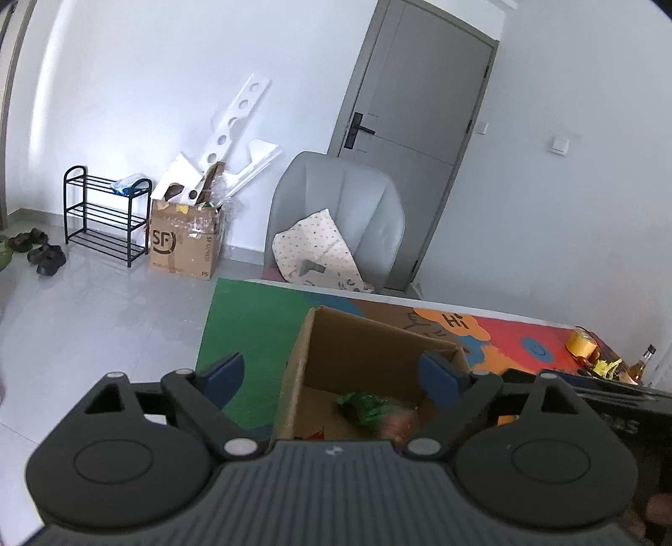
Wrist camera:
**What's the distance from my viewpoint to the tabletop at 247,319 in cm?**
around 40.1 centimetres

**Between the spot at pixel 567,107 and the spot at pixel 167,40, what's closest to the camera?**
the spot at pixel 567,107

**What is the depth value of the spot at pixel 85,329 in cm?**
around 107.0 centimetres

